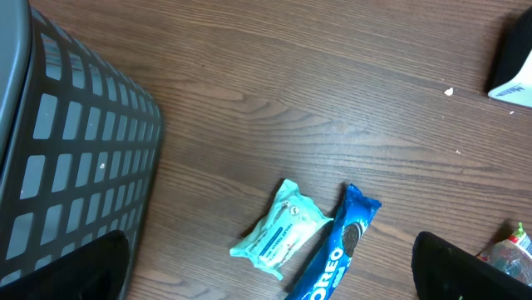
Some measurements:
Question: From the wrist camera view, is the white barcode scanner at [510, 91] on the gripper's left side?
Answer: No.

Question: I need to center on the teal packet at [294, 220]. Shift left or right?
Answer: For the teal packet at [294, 220], it's right.

Question: What forward advance puts the fingertips level with the teal packet at [294, 220]?
Answer: The teal packet at [294, 220] is 210 mm ahead.

